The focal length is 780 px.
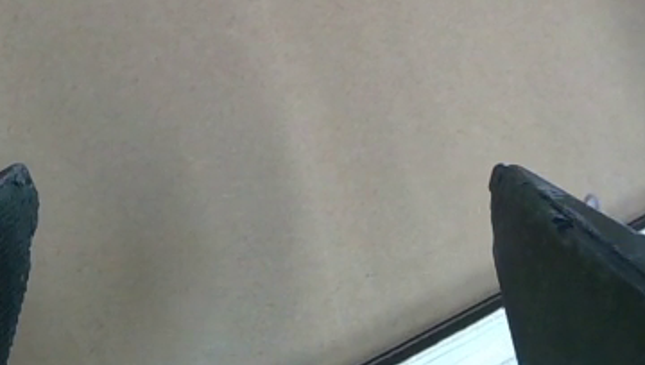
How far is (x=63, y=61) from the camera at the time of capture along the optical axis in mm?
182

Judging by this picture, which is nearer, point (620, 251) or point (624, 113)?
point (620, 251)

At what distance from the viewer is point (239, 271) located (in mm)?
206

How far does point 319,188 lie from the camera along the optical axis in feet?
0.73

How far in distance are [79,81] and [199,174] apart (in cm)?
3.9

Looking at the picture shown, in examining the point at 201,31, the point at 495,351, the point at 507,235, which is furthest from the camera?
the point at 495,351

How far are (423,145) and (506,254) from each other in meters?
0.11

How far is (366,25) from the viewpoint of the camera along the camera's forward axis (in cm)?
23.8

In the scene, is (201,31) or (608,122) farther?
(608,122)

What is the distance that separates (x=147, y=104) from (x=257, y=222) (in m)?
0.04

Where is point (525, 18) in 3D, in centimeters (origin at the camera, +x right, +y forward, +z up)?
(7.4, 28.4, 6.0)

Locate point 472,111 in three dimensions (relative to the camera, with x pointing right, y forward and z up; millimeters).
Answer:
(49, 262, 24)

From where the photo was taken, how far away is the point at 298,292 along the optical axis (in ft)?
0.71

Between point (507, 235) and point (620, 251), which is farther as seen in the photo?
point (507, 235)

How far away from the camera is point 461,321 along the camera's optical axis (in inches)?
9.78

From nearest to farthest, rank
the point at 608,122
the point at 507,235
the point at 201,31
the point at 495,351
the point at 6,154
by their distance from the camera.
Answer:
the point at 507,235
the point at 6,154
the point at 201,31
the point at 495,351
the point at 608,122

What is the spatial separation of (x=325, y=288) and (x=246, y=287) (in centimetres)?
2.6

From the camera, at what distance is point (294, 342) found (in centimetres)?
21.4

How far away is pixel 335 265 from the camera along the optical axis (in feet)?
0.73

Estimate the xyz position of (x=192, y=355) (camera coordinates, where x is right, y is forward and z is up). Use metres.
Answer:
(-0.033, 0.196, -0.042)

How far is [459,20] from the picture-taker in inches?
10.36

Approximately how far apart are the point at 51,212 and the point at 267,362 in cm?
7.0
